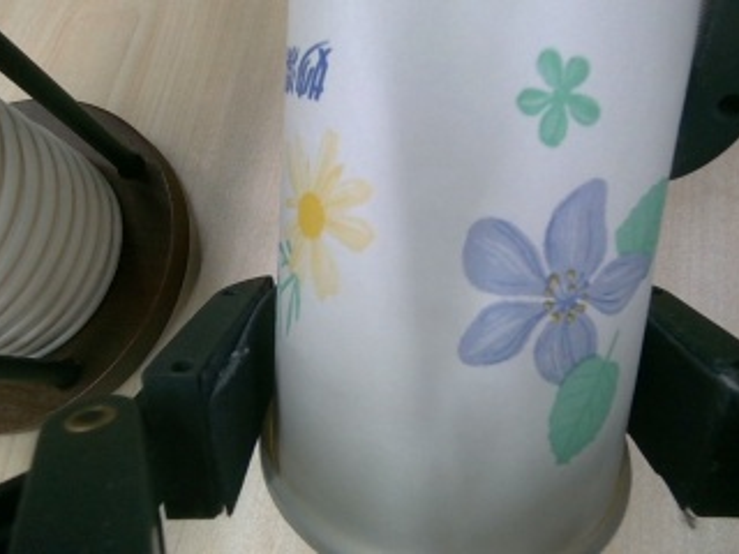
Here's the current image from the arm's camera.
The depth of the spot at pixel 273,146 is 0.169 metres.
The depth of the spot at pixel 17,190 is 0.115 metres.
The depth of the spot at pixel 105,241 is 0.144 metres.
